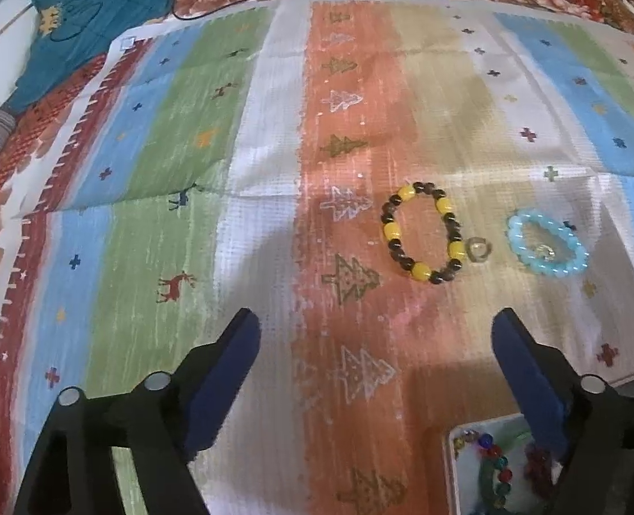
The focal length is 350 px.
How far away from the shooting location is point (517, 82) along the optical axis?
1.071 feet

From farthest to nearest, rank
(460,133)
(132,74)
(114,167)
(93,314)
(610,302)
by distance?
(132,74) → (114,167) → (460,133) → (93,314) → (610,302)

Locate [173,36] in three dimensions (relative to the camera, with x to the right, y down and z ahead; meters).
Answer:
(-0.270, -0.370, 0.478)

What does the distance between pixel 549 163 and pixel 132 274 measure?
15.43 inches

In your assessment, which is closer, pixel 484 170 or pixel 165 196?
pixel 484 170

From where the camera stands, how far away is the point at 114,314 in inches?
10.02

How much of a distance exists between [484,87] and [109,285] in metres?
0.438

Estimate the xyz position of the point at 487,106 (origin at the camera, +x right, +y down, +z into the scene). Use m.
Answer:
(0.178, -0.160, 0.310)

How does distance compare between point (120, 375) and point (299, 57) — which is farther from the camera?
point (299, 57)

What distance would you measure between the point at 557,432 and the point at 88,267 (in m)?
0.353

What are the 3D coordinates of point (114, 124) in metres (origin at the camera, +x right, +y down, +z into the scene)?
(-0.277, -0.163, 0.379)

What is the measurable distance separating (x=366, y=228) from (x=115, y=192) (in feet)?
0.863

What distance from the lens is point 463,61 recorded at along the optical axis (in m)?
0.353

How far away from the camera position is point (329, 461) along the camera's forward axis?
187 mm

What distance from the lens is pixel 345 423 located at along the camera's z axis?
0.652 ft

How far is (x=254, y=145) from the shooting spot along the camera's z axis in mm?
317

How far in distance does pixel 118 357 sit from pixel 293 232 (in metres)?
0.178

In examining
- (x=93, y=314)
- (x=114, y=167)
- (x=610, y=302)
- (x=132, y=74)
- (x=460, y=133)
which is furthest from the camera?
(x=132, y=74)

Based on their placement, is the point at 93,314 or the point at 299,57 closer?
the point at 93,314

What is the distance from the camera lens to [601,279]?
8.38 inches

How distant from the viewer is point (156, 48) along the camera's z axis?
46.9 cm

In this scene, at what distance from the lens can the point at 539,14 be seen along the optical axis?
0.430m

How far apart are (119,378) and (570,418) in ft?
0.912
